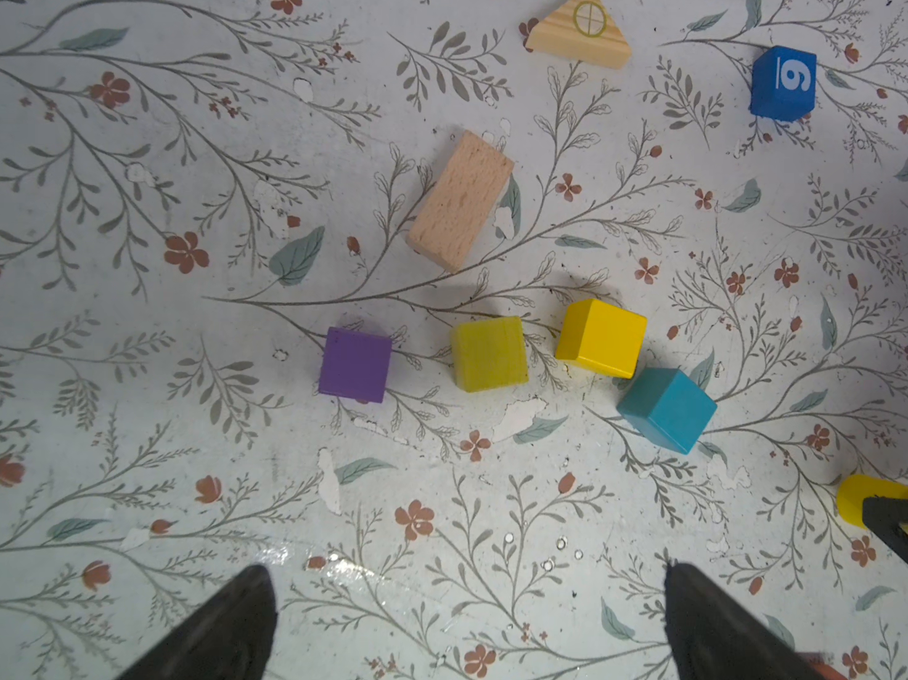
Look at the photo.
What is the lateral distance, with direction, from the gripper tips to the teal cube located at (666,408), in cm? Digits only. Use signs: + is left.
Answer: -9.7
From the fingertips, how far forward (along the gripper axis) is the teal cube located at (666,408), in cm? Digits only.
Answer: 11.0
Is the triangle right of the gripper or left of it?
Answer: right
How far forward, along the gripper's axis, is the triangle from the tips of the jaws, in cm? Digits only.
Answer: 20.2
